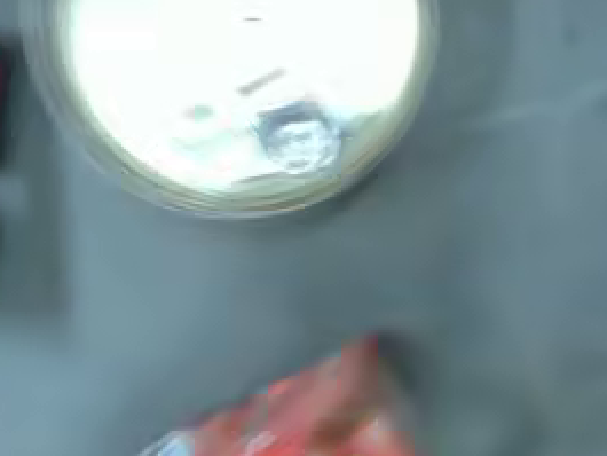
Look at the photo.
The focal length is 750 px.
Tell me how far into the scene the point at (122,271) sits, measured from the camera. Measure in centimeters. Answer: 19.6 centimeters or so.
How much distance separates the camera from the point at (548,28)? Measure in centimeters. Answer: Roughly 17.5 centimeters from the viewpoint.
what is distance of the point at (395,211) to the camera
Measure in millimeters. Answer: Looks like 188 millimeters.
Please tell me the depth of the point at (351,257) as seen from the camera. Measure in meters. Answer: The camera is 0.191 meters from the point at (351,257).
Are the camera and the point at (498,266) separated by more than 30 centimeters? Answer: no
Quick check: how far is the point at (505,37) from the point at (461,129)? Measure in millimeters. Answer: 24 millimeters or so.
